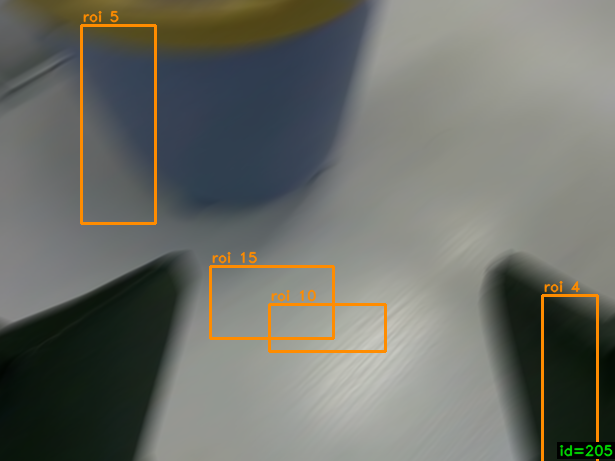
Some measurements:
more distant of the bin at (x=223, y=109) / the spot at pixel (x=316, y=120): the spot at pixel (x=316, y=120)
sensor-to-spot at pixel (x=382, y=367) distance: 44.6 centimetres
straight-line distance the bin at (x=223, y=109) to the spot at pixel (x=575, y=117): 41.7 centimetres
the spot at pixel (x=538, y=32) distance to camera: 59.8 centimetres
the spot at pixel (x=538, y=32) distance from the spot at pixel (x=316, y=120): 38.0 centimetres
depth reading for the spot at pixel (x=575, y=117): 55.0 centimetres
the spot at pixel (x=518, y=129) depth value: 54.3 centimetres
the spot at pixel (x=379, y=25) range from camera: 59.4 centimetres
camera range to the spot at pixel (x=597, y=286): 47.7 centimetres
